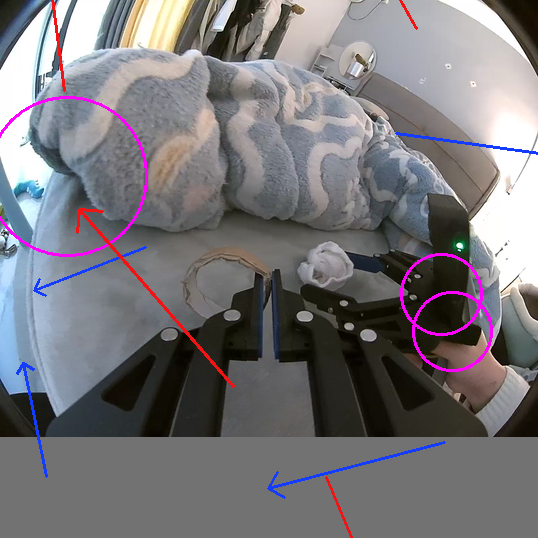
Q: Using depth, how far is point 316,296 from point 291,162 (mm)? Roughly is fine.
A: 126 mm
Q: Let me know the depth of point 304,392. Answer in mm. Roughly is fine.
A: 116 mm
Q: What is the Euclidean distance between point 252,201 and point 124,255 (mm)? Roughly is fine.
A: 129 mm
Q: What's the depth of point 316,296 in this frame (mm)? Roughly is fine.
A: 168 mm
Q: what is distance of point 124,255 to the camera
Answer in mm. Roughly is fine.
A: 139 mm
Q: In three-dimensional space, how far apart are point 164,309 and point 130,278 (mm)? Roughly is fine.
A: 37 mm
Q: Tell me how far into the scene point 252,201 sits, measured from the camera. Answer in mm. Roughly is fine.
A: 199 mm
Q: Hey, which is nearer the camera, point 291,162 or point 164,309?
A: point 164,309
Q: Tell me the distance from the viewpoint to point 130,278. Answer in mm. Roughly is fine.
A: 130 mm
